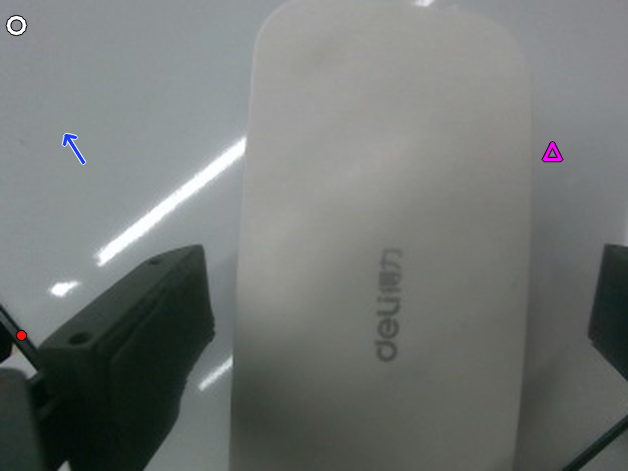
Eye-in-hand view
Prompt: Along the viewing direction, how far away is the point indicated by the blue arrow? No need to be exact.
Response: 11 centimeters

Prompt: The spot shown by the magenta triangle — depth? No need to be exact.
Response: 12 centimeters

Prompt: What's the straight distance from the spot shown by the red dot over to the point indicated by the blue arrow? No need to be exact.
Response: 5 centimeters

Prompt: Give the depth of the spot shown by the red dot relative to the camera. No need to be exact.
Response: 11 centimeters

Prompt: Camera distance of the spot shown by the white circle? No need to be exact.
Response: 11 centimeters

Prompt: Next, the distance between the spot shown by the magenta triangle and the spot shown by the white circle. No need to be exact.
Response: 14 centimeters

